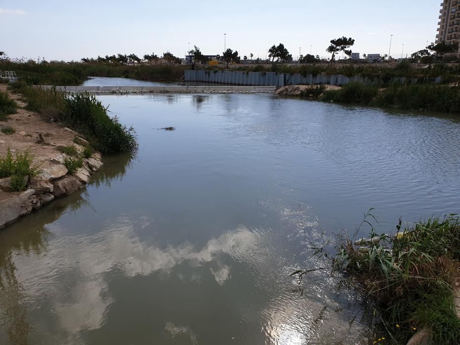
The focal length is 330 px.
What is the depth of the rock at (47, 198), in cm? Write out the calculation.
Edge pixels: (41, 202), (53, 195)
Actual span ≈ 33.2 cm
Span in pixels = √((53 − 41)² + (202 − 195)²) = 14 px
Distance from the camera = focal length × actual span / span in pixels = 330 × 33.2 / 14 = 782.6 cm
